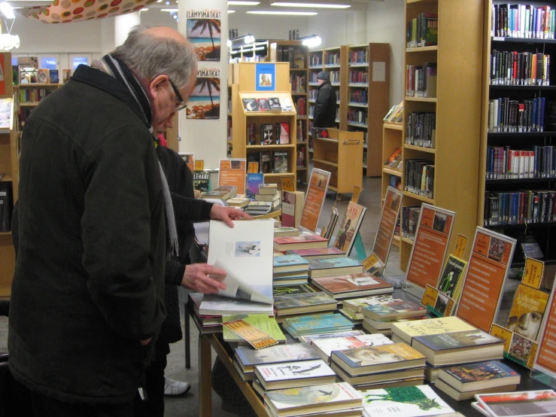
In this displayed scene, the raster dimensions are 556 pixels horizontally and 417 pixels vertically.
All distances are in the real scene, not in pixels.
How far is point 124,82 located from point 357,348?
0.95m

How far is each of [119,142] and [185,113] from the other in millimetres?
4905

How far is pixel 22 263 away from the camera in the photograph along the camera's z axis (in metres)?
1.44

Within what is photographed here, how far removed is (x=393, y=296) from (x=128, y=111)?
1.38 m

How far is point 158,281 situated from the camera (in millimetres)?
1477

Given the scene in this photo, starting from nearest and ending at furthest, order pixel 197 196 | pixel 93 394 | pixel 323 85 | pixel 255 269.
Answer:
1. pixel 93 394
2. pixel 255 269
3. pixel 197 196
4. pixel 323 85

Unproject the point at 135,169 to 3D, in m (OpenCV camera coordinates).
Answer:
(-0.30, -0.08, 1.31)

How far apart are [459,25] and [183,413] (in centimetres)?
337

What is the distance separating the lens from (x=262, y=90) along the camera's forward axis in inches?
299

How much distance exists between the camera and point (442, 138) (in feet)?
15.7

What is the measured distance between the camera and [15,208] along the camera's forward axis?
1.78m

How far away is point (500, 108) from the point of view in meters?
4.98

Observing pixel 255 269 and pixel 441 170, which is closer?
pixel 255 269

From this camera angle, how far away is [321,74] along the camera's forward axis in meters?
11.0

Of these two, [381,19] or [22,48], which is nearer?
[381,19]

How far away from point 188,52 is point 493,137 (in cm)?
429

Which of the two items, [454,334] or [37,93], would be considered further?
[37,93]

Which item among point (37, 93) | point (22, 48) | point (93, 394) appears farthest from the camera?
point (22, 48)

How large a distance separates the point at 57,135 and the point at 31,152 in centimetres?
9

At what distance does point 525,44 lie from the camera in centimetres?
525

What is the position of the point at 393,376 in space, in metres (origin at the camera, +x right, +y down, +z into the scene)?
(0.30, 0.44, 1.63)

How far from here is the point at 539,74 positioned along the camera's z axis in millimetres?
5117

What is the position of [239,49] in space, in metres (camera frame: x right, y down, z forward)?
(-0.75, -3.12, 12.17)
